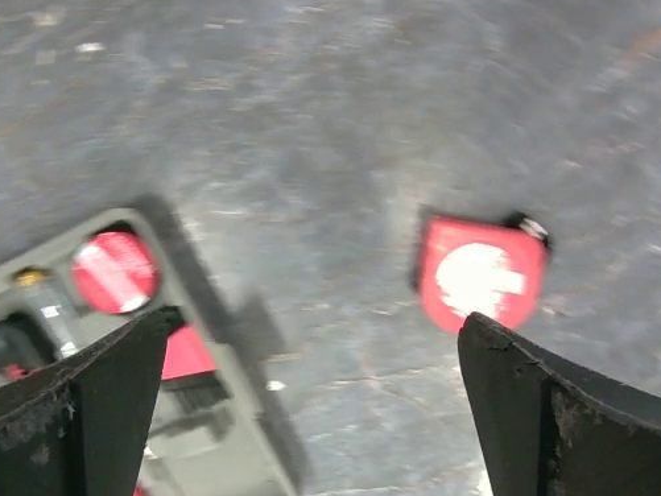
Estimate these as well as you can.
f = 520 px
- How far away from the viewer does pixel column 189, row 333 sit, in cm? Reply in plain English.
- Pixel column 189, row 333 appears at a camera distance of 26.7 cm.
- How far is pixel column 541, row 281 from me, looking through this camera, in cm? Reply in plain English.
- The depth at pixel column 541, row 281 is 28.1 cm.
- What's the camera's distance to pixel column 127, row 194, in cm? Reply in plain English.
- Pixel column 127, row 194 is at a depth of 27.3 cm.
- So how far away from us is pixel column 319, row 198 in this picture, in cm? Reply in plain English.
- As far as I can tell, pixel column 319, row 198 is 27.3 cm from the camera.
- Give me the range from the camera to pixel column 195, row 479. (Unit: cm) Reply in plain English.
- The distance between the lens and pixel column 195, row 479 is 30.4 cm.
